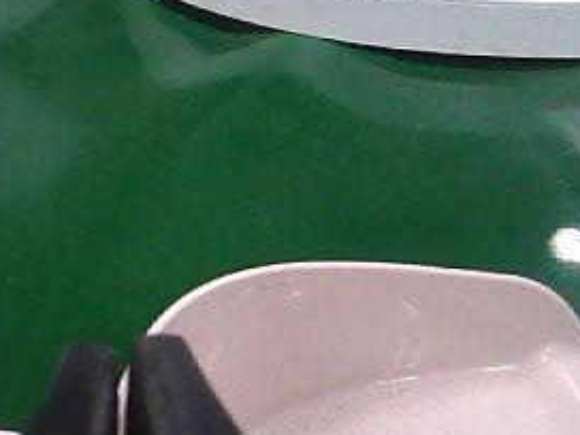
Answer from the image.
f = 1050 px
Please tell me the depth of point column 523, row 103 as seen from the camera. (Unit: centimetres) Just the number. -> 54.3
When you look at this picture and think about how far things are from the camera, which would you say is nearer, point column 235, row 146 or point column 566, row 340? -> point column 566, row 340
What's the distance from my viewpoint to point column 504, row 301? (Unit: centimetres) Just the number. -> 34.7
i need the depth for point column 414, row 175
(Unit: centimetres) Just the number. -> 47.9
